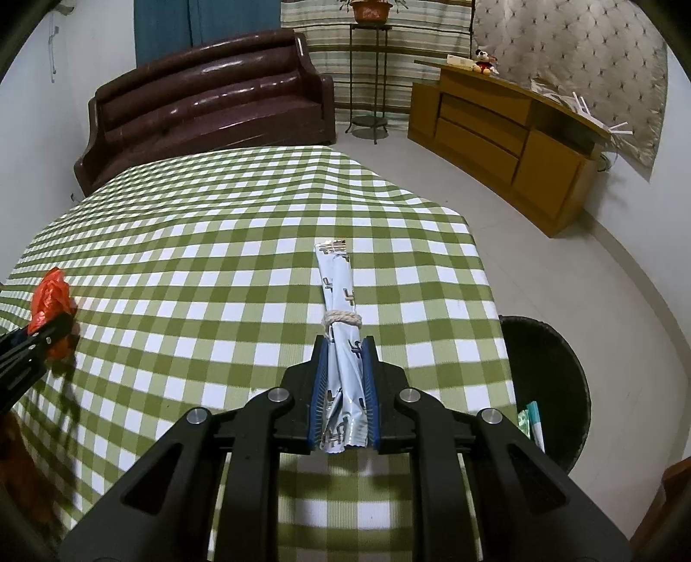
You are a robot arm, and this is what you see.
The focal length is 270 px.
pixel (455, 192)–the black trash bin at pixel (549, 379) distance: 1.293 m
the black trash bin at pixel (549, 379) distance from viewpoint: 0.264 m
camera depth of pixel (355, 502): 0.087 m
sensor-to-pixel (429, 59) distance: 1.483 m
the long silver-white wrapper at pixel (339, 293) distance from viewpoint: 0.131 m
pixel (414, 79) distance to camera: 1.632 m
distance camera to pixel (170, 277): 0.178 m
